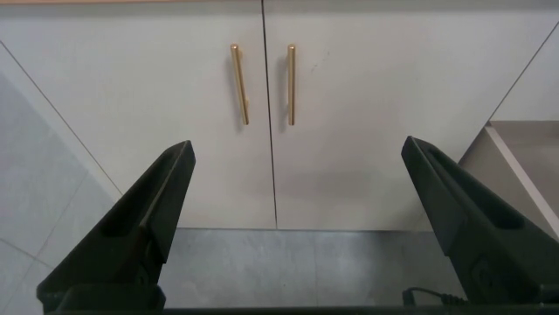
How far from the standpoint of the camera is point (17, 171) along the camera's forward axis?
478mm

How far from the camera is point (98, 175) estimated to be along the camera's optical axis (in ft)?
2.123

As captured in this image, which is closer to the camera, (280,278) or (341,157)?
(341,157)

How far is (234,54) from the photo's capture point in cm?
37.6

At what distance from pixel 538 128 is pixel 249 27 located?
1.660 feet

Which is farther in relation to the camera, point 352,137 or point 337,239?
point 337,239

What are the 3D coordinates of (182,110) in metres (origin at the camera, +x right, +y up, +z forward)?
(-0.156, 0.081, 0.461)

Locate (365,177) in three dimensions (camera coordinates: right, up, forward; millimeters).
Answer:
(175, -33, 577)

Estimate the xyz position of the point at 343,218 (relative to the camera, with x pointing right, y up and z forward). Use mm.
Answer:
(157, -139, 695)

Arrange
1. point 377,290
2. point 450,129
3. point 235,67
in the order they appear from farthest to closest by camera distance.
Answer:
point 377,290 > point 450,129 > point 235,67

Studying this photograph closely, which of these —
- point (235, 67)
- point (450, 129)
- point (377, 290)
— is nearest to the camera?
point (235, 67)

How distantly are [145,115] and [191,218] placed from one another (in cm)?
35.4

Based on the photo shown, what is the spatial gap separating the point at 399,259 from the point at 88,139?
851 mm

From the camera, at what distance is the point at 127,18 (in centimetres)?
35.4

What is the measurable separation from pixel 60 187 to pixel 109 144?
149 millimetres

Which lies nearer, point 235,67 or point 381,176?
point 235,67

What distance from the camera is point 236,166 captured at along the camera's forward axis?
55.9 cm

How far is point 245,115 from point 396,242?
0.680 m

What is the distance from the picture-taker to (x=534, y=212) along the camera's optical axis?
483 mm

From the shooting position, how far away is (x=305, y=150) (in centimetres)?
52.1

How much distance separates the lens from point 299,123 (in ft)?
1.558

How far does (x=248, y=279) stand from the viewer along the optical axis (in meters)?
0.829

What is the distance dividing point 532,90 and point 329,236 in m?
0.625
